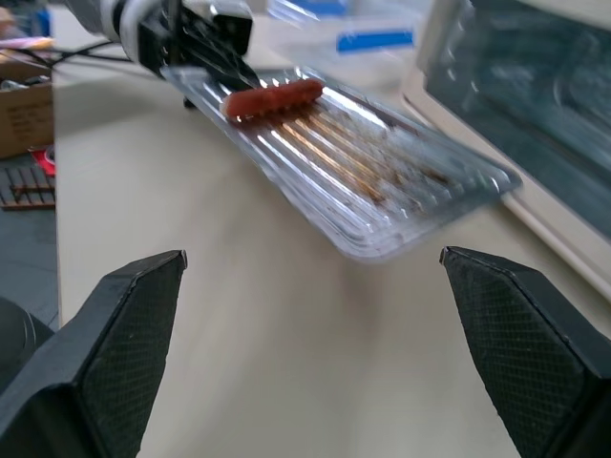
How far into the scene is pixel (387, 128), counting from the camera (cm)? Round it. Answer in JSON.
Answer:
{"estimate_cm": 27}
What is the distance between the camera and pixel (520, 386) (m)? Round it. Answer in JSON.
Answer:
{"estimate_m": 0.07}
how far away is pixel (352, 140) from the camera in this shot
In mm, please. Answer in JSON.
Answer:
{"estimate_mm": 245}
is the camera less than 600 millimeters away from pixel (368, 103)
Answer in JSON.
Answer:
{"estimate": true}
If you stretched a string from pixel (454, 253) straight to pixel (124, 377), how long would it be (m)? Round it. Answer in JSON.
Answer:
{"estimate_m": 0.08}
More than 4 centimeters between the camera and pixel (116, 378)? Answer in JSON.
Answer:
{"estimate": true}
